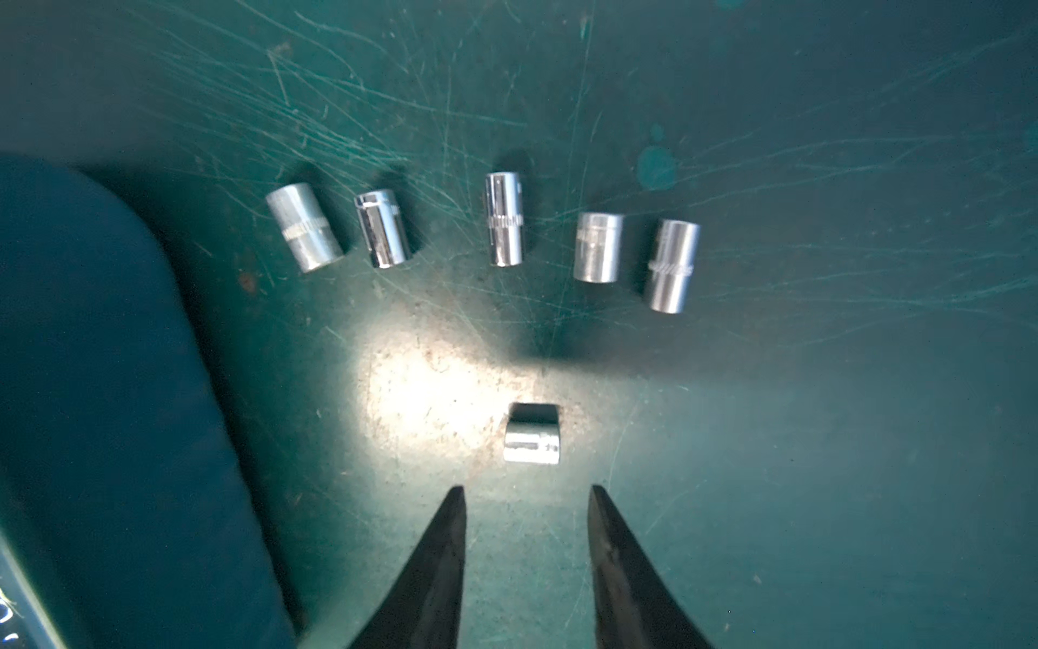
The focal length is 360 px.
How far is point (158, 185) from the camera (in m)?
0.117
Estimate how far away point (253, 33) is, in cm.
10.6
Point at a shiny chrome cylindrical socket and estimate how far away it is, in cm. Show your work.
Location: (676, 235)
Endpoints: (649, 263), (692, 270)
Size in pixels = sqrt((692 - 649)**2 + (270 - 263)**2) = 44 px
Physical size ~ 1.2 cm
Distance = focal length * physical size / size in pixels = 360 * 1.2 / 44 = 9.8 cm
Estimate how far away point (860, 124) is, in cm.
10.7
